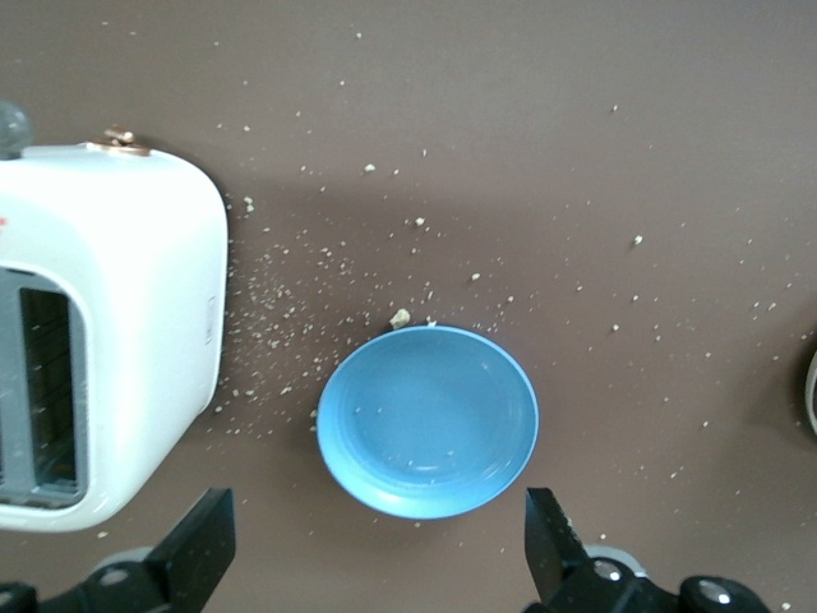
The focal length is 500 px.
The straight-line distance between the gripper tips and the blue plate at (428, 422) is 298 mm.
